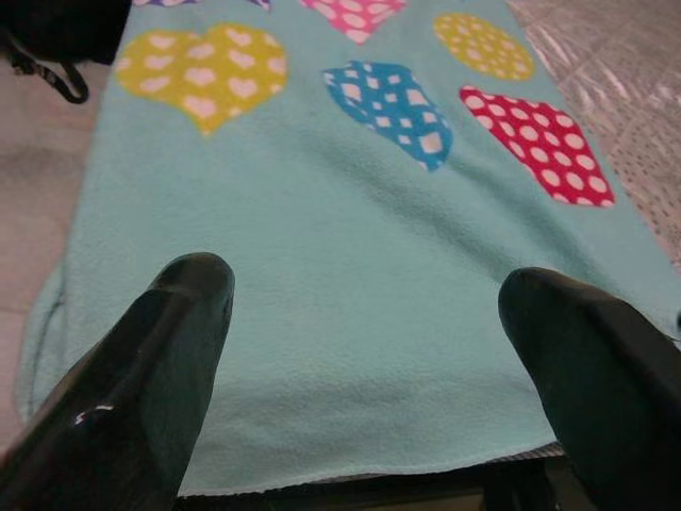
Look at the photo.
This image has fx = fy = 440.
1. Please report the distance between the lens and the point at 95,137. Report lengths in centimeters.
26.7 cm
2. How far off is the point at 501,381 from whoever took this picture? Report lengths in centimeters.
26.1 cm
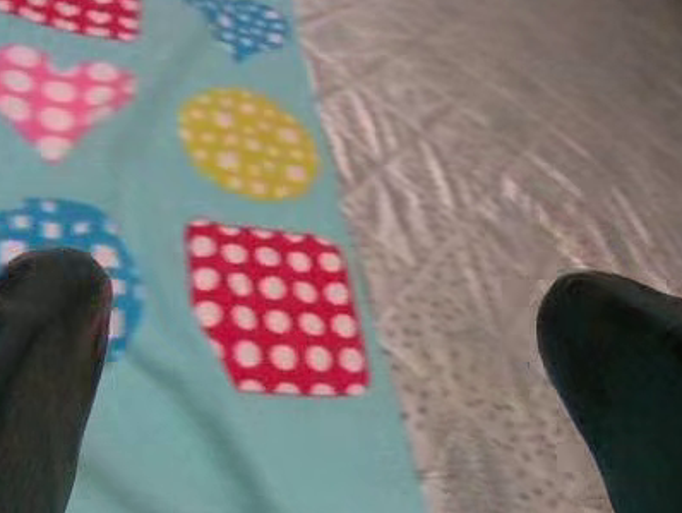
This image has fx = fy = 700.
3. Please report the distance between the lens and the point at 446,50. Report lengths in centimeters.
95.0 cm
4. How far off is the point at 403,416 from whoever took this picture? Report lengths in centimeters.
53.6 cm
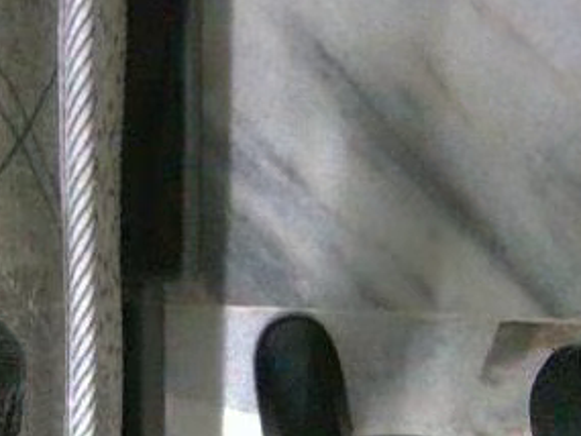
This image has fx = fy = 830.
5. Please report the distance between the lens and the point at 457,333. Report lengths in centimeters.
67.1 cm
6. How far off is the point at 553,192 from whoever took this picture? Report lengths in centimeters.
68.1 cm
